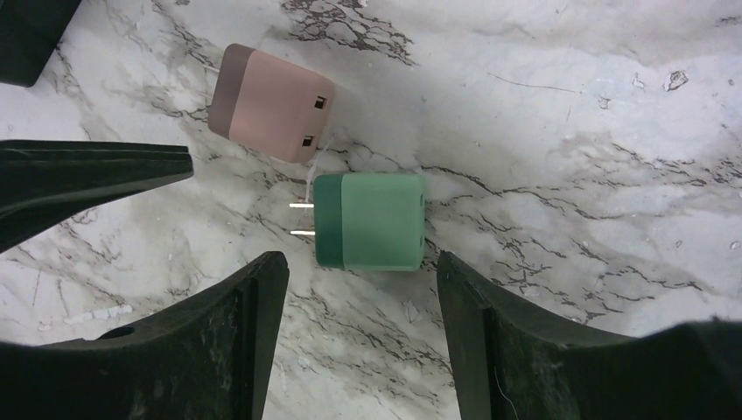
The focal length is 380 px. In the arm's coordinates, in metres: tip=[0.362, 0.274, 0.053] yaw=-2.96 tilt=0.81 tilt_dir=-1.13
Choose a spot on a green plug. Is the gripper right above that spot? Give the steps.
Green plug: at (372, 220)
Going straight down, the gripper lands at: (366, 255)
Gap right in the picture ~ 0.002 m
Gap up in the picture ~ 0.015 m
Picture right, in the arm's axes = (cos(yaw), sin(yaw)) = (cos(-2.96), sin(-2.96)) = (-0.984, -0.181)
Picture up, in the arm's axes = (-sin(yaw), cos(yaw)) = (0.181, -0.984)
Move = gap right * picture right + gap up * picture up = 0.002 * (-0.984, -0.181) + 0.015 * (0.181, -0.984) = (0.001, -0.015) m
New position = tip + move = (0.362, 0.274) + (0.001, -0.015) = (0.363, 0.259) m
Distance to move = sqrt(0.001**2 + (-0.015)**2) = 0.015 m
Lined up (within 0.02 m)? 0.015 < 0.02, so yes
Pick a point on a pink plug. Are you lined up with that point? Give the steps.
Pink plug: at (273, 103)
Going straight down, the gripper lands at: (366, 255)
Gap right in the picture ~ -0.040 m
Gap up in the picture ~ 0.063 m
Picture right, in the arm's axes = (cos(yaw), sin(yaw)) = (cos(-2.96), sin(-2.96)) = (-0.984, -0.181)
Picture up, in the arm's axes = (-sin(yaw), cos(yaw)) = (0.181, -0.984)
Move = gap right * picture right + gap up * picture up = -0.040 * (-0.984, -0.181) + 0.063 * (0.181, -0.984) = (0.051, -0.055) m
New position = tip + move = (0.362, 0.274) + (0.051, -0.055) = (0.413, 0.219) m
Distance to move = sqrt(0.051**2 + (-0.055)**2) = 0.075 m
Lined up (within 0.02 m)? 0.075 >= 0.02, so no
